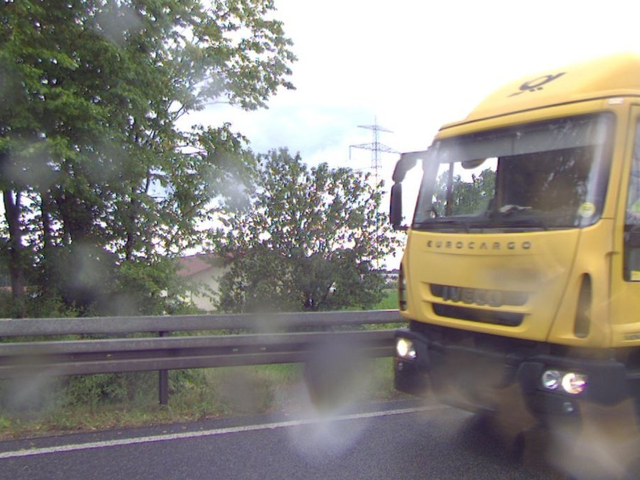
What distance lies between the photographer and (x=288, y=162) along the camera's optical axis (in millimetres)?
31358

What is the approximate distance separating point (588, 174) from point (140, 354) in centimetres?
491

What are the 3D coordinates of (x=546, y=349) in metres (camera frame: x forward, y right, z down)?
(5.84, 1.85, 0.86)

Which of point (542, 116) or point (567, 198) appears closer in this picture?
point (542, 116)

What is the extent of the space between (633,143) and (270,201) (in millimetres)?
26725

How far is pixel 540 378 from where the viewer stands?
603 cm

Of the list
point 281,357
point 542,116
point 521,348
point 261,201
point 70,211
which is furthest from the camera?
point 261,201

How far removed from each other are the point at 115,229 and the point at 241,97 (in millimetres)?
3053

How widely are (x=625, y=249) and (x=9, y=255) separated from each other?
7.27 m

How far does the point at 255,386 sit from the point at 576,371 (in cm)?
2588

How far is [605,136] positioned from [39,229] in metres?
7.40

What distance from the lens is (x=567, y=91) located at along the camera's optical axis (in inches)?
272

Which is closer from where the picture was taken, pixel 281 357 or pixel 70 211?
pixel 281 357

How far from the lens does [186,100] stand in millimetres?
11269

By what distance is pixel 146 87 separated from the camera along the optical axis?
923 centimetres

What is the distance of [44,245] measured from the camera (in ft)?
31.3

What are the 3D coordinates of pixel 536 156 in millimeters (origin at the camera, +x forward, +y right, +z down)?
(6622, 1989, -740)

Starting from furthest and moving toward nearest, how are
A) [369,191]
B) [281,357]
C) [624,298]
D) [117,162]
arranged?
[369,191]
[117,162]
[281,357]
[624,298]

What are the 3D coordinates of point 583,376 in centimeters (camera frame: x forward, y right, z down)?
(573, 210, 106)

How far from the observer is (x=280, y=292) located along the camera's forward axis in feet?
100

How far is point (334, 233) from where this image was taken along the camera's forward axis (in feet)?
119

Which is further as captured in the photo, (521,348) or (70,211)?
(70,211)

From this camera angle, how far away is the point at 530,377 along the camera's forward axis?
20.1 ft
